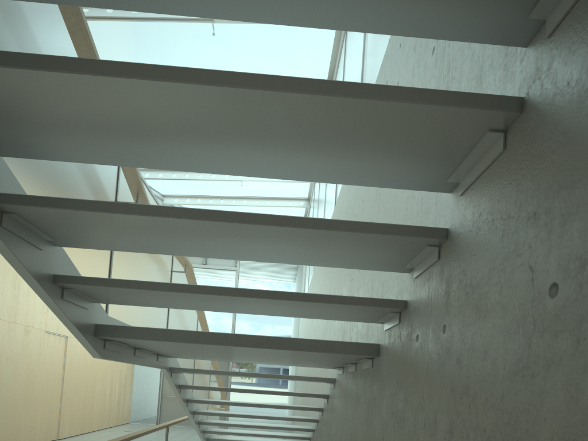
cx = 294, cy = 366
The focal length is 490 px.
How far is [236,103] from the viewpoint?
1199 millimetres

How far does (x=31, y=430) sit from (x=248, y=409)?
6722 millimetres

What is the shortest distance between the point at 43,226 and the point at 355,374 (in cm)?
214

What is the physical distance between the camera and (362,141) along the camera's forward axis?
134 cm

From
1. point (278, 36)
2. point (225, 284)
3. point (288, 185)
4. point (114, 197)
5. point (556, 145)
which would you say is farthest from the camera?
point (225, 284)

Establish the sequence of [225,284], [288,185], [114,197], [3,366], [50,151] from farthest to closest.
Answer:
1. [225,284]
2. [288,185]
3. [3,366]
4. [114,197]
5. [50,151]

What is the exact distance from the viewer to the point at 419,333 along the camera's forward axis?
189cm

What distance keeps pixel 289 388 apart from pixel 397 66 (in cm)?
1197

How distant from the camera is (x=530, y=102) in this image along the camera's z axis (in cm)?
113

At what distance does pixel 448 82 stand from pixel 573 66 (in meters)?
0.89

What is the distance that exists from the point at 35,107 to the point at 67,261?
0.99 meters

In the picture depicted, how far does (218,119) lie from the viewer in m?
1.28

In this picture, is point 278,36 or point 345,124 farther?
point 278,36

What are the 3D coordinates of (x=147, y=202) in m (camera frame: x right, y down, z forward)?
(-0.87, -0.97, 2.90)

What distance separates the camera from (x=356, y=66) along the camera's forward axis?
4.85 meters

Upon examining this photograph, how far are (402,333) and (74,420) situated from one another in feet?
31.6

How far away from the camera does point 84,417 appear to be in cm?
1071

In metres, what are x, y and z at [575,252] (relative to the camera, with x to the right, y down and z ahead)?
(0.53, -0.21, 0.91)

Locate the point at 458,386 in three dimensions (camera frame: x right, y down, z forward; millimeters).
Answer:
(489, 58, 1449)

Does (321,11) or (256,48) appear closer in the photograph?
(321,11)

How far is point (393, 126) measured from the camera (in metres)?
1.25

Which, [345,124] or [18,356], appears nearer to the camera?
[345,124]

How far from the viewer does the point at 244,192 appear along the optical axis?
40.9ft
